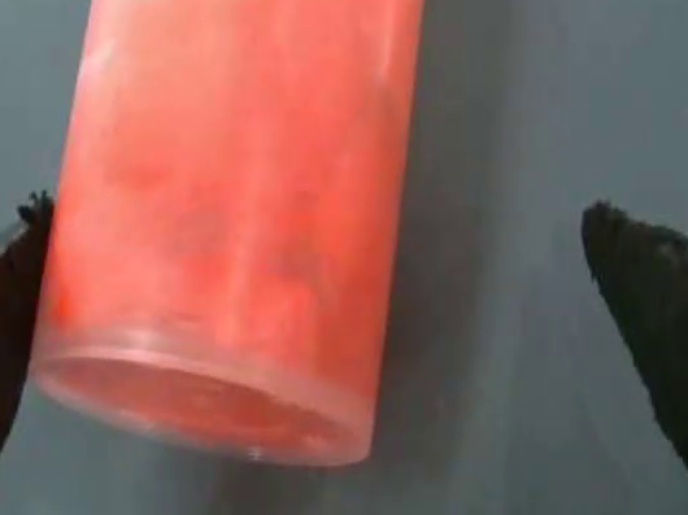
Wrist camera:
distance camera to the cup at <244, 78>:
10.2cm
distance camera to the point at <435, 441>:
12.1cm
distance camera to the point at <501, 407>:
12.2cm
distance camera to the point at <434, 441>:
12.1cm
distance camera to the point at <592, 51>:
14.7cm
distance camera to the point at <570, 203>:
13.5cm
